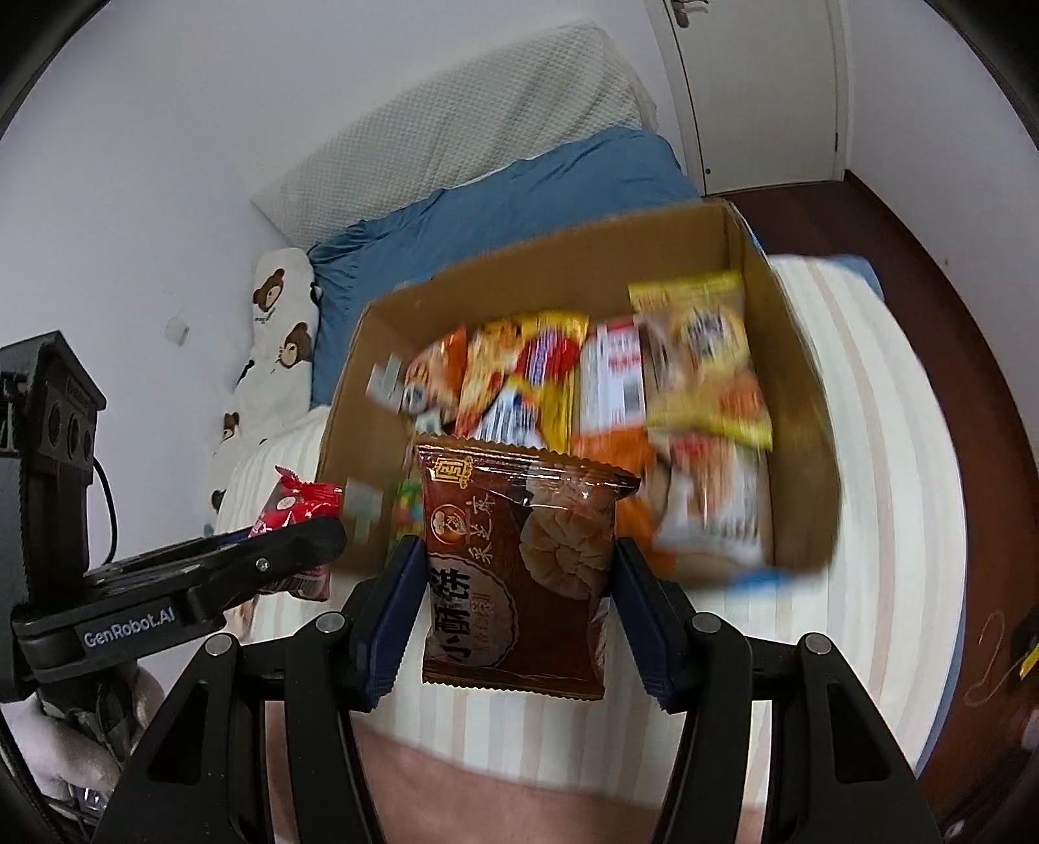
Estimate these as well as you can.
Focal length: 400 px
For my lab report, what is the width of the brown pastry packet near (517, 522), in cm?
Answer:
5.1
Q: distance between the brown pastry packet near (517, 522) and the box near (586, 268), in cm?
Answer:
24.9
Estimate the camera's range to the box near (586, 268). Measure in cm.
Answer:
29.2
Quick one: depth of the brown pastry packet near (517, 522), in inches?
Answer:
4.2
